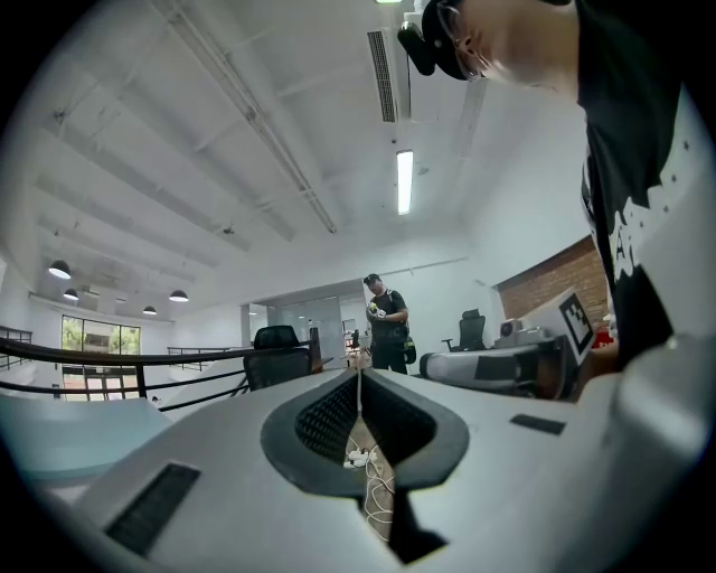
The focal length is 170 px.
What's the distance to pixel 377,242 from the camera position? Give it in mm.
3633 mm

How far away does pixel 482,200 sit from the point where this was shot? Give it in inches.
97.7 in

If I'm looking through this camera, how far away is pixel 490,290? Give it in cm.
286.5 cm

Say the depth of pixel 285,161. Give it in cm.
200.8 cm

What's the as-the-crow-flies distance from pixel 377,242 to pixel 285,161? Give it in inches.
93.1 in

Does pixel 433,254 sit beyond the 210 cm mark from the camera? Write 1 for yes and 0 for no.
1

